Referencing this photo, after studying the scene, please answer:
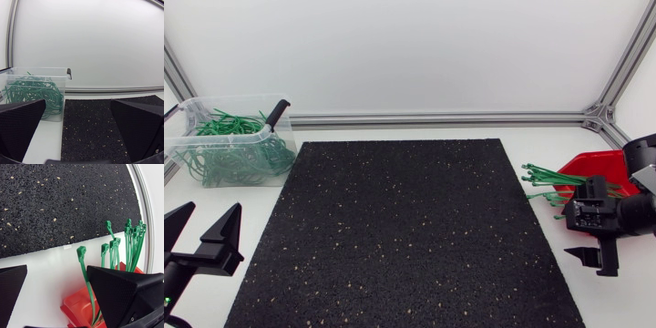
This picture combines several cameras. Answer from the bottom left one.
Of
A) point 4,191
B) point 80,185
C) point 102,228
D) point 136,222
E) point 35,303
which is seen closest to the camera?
point 4,191

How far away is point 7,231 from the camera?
10.3 cm

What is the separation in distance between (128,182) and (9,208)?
1.183 feet

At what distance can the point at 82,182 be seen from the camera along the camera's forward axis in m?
0.166

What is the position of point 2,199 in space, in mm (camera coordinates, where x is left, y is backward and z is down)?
(99, -94, -60)

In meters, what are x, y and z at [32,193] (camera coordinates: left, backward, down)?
(0.064, -0.118, -0.073)

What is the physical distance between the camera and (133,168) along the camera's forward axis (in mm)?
342

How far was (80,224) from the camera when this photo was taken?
0.552 ft

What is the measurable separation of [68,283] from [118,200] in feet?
0.736

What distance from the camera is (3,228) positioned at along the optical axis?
0.100 m

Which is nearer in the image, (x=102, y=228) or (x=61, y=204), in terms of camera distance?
(x=61, y=204)

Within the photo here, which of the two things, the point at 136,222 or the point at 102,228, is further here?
the point at 136,222

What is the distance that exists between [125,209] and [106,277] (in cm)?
24.5

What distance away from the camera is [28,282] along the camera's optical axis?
135 mm

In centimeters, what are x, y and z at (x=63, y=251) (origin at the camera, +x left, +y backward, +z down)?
(3.0, -16.7, 0.9)

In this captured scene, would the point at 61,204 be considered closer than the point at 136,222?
Yes

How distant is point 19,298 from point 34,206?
0.471ft

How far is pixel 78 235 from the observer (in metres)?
0.167

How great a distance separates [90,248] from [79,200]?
91 millimetres

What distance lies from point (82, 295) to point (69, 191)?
0.518 ft

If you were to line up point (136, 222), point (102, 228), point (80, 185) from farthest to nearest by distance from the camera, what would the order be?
point (136, 222), point (102, 228), point (80, 185)

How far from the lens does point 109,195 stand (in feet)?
0.702

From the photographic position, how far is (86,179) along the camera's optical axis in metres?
0.172
